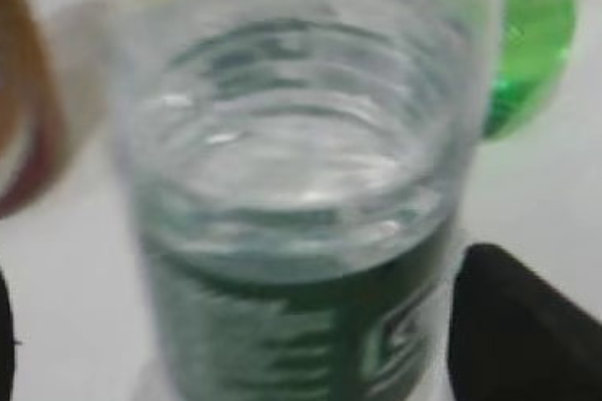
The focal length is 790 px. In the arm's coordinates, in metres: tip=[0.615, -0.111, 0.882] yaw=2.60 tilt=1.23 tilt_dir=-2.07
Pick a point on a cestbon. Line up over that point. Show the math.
Cestbon: pixel (291, 226)
Where the gripper would land: (234, 314)
Gap right in the image: about 0.009 m
Gap up in the image: about -0.002 m
Image right, in the arm's axes = (cos(yaw), sin(yaw)) = (cos(2.60), sin(2.60)) = (-0.857, 0.516)
Image up, in the arm's axes = (-sin(yaw), cos(yaw)) = (-0.516, -0.857)
Move = gap right * image right + gap up * image up = 0.009 * (-0.857, 0.516) + (-0.002) * (-0.516, -0.857) = (-0.007, 0.006) m
Goal = tip + move = (0.615, -0.111) + (-0.007, 0.006) = (0.608, -0.105) m
Length of the move = sqrt((-0.007)^2 + 0.006^2) = 0.009 m
Lined up already (within 0.02 m)? 0.009 < 0.02, so yes
